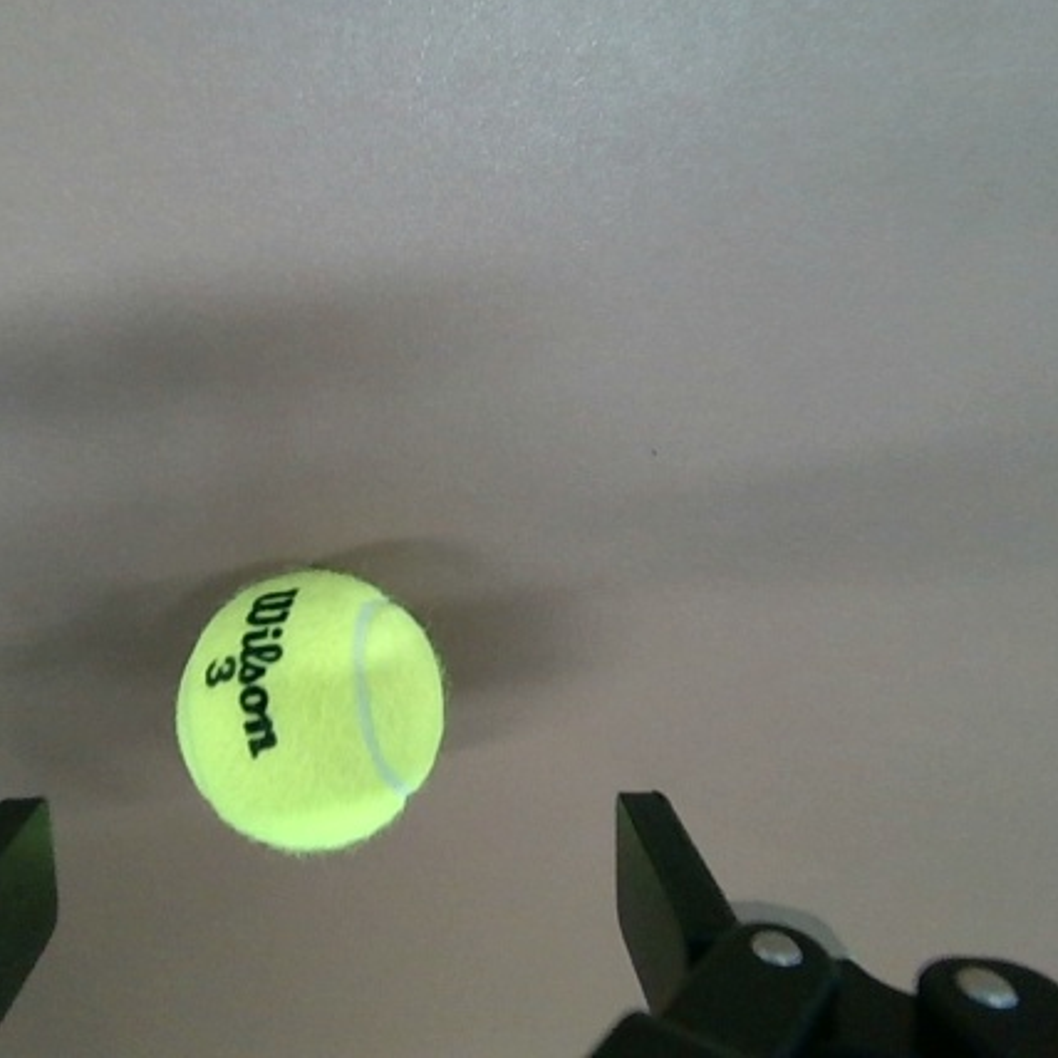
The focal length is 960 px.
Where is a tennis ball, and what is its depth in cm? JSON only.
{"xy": [308, 717], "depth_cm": 22.1}
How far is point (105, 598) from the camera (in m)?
0.273
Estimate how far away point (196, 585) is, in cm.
27.3
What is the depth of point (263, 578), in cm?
27.3
